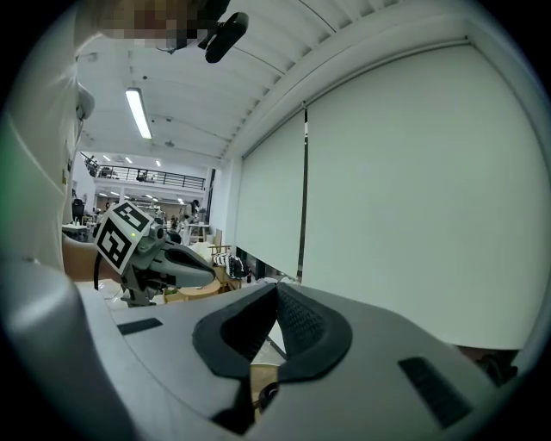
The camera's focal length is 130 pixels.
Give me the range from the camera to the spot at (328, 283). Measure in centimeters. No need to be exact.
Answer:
approximately 89 centimeters
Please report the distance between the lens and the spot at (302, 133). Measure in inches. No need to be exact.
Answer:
approximately 49 inches
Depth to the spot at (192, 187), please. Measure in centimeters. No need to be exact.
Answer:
approximately 540 centimeters
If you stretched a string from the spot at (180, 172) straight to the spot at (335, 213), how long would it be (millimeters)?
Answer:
approximately 6876 millimeters
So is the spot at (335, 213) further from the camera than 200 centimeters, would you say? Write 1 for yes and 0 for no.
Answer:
0
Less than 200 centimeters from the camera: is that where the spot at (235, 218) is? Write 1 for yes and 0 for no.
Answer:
0
